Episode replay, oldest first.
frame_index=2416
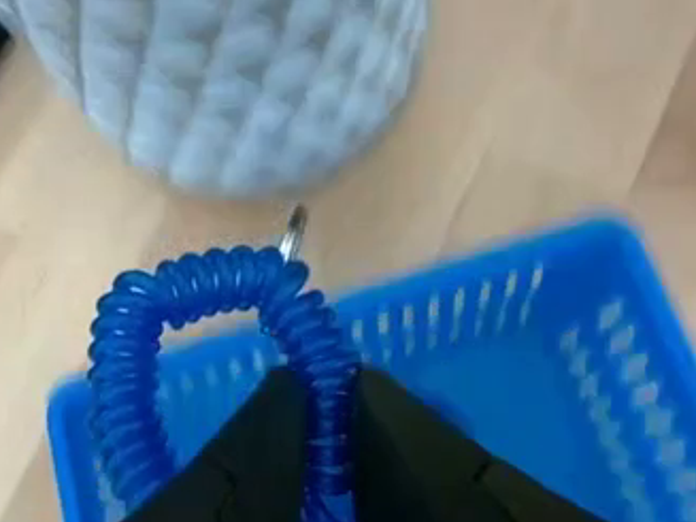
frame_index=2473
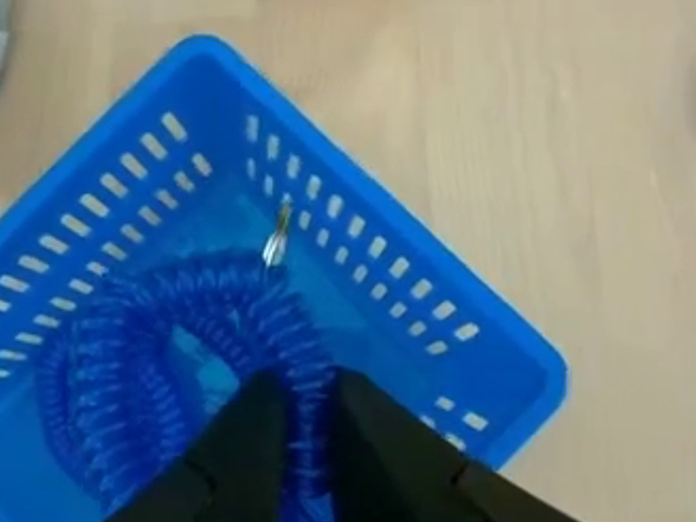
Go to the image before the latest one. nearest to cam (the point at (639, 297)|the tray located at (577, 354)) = point at (639, 297)
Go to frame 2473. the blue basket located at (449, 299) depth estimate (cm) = 15.1
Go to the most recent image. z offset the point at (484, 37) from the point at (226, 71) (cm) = 6.6
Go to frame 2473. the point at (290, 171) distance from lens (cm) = 16.6
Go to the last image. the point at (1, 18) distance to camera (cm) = 20.3
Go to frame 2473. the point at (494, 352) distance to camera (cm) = 15.0
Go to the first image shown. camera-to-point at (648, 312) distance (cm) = 17.0
